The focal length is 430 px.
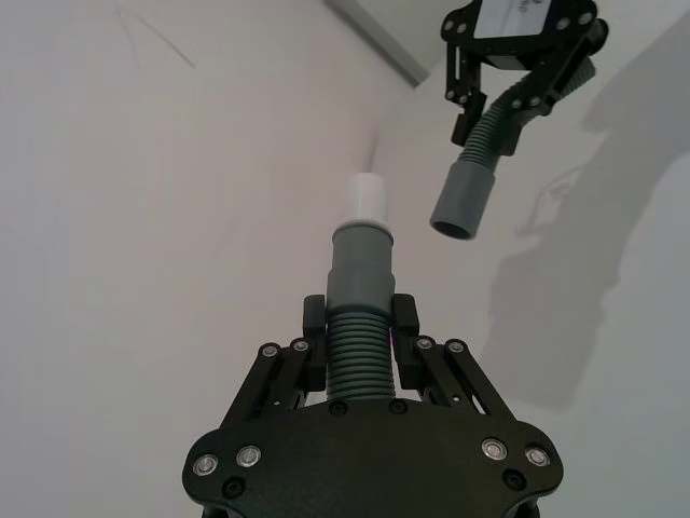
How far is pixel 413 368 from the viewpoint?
141 mm

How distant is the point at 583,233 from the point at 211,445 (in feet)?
1.019

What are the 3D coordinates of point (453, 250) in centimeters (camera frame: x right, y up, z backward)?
(10.6, 1.0, -41.2)

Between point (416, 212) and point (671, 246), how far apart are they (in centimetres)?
29.2

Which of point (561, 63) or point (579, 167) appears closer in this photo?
point (561, 63)

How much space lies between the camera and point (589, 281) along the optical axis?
0.281 metres

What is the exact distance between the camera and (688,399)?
197 millimetres

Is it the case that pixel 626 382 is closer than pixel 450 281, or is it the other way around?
pixel 626 382

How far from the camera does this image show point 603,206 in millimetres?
322

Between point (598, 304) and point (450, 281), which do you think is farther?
point (450, 281)

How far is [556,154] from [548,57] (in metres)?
0.220

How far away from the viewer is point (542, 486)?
86mm

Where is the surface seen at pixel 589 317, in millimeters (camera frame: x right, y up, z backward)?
(152, -35, -261)

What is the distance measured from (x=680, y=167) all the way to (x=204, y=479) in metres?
0.357

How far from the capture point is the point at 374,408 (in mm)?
103

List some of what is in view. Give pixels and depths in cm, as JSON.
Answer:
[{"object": "short hose", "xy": [358, 356], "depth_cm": 14.3}]

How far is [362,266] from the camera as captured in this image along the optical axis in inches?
6.27

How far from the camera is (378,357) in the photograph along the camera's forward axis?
0.476ft
